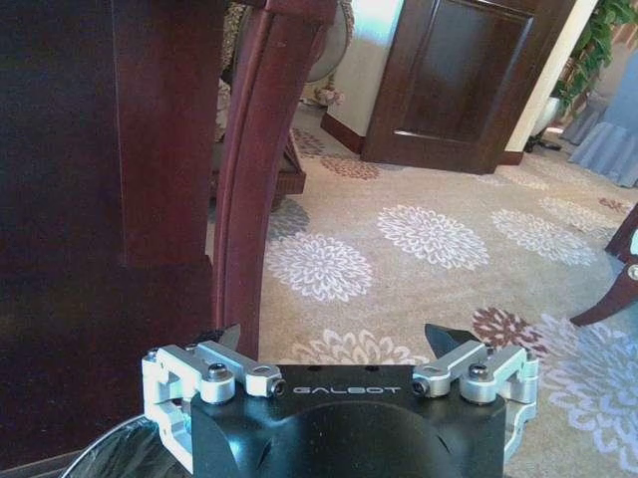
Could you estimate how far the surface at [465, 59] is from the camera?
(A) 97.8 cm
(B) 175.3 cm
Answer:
B
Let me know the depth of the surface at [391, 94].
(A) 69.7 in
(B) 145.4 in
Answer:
A
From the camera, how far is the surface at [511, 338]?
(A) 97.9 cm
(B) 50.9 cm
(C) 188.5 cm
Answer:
A
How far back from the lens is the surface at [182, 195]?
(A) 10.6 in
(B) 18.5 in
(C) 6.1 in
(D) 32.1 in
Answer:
D
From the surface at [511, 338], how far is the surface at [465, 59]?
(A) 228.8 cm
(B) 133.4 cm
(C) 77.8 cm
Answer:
B
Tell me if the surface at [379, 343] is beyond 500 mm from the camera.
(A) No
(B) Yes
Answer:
B
